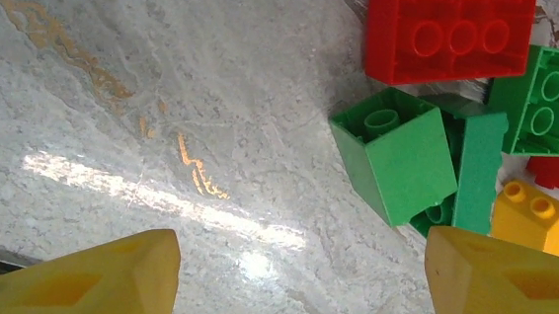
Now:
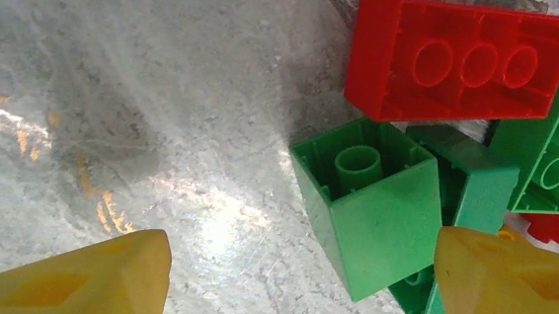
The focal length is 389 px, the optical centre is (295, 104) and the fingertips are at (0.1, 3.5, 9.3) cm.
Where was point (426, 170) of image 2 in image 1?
[432, 116]
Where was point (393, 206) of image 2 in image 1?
[412, 146]
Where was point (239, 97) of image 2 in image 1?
[288, 81]
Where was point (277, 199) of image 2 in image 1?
[323, 162]
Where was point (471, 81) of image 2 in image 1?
[459, 50]
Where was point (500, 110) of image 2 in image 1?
[485, 71]
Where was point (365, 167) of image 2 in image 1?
[387, 122]
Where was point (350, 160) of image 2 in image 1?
[375, 119]
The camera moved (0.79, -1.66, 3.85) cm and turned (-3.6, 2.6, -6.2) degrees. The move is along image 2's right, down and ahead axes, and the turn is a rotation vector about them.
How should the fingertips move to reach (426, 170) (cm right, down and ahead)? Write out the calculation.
Same point in image 1: (432, 116)
Lens distortion: small
Without the rotation = (432, 116) rotated by (3.6, -2.6, 6.2) degrees = (412, 105)
Parallax in y = 105 - 170 = -65 px
Pixels from centre = 105 - 104 = 1 px
Depth = (focal length * move down - pixels from centre * move ahead) / parallax = (389 * (-1.66) - 1 * 3.85) / (-65) = (-645.74 - 3.85) / (-65) = -649.59 / (-65) = 10.0 cm
Right of the camera = (x - centre x) * depth / focal length = (426 - 295) * 10.0 / 389 = 3.4 cm
Down from the camera = (y - centre y) * depth / focal length = (170 - 104) * 10.0 / 389 = 1.7 cm
From the fingertips = (right, down, depth) - fingertips = (3.4, 1.7, 10.0) - (0.1, 3.5, 9.3) = (3.3, -1.8, 0.7) cm
Between the fingers? maybe
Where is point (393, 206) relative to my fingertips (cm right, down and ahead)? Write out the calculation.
Same point in image 1: (412, 146)
Lens distortion: small
Without the rotation = (412, 146) rotated by (3.6, -2.6, 6.2) degrees = (389, 132)
Parallax in y = 132 - 206 = -74 px
Pixels from centre = 132 - 104 = 28 px
Depth = (focal length * move down - pixels from centre * move ahead) / parallax = (389 * (-1.66) - 28 * 3.85) / (-74) = (-645.74 - 107.8) / (-74) = -753.54 / (-74) = 10.2 cm
Right of the camera = (x - centre x) * depth / focal length = (393 - 295) * 10.2 / 389 = 2.6 cm
Down from the camera = (y - centre y) * depth / focal length = (206 - 104) * 10.2 / 389 = 2.7 cm
From the fingertips = (right, down, depth) - fingertips = (2.6, 2.7, 10.2) - (0.1, 3.5, 9.3) = (2.5, -0.8, 0.9) cm
Between the fingers? maybe
